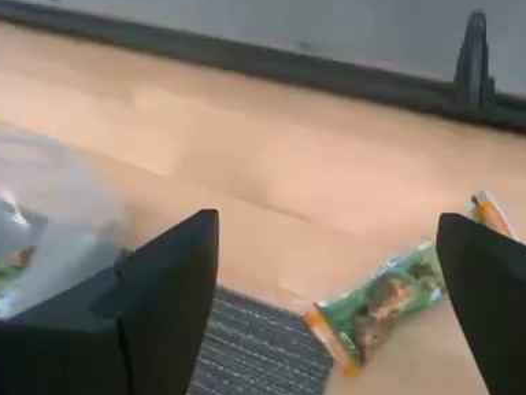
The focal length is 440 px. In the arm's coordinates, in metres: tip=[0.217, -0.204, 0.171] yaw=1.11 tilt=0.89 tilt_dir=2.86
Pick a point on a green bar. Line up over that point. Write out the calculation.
Green bar: at (389, 301)
Spot straight below the gripper: (370, 337)
Error right in the picture ~ 0.013 m
Error up in the picture ~ 0.019 m
Picture right, in the arm's axes = (cos(yaw), sin(yaw)) = (cos(1.11), sin(1.11)) = (0.445, 0.896)
Picture up, in the arm's axes = (-sin(yaw), cos(yaw)) = (-0.896, 0.445)
Move = error right * picture right + error up * picture up = 0.013 * (0.445, 0.896) + 0.019 * (-0.896, 0.445) = (-0.011, 0.020) m
New position = tip + move = (0.217, -0.204) + (-0.011, 0.020) = (0.206, -0.184) m
Length of the move = sqrt((-0.011)**2 + 0.020**2) = 0.023 m
Lined up already (within 0.02 m)? 0.023 >= 0.02, so no
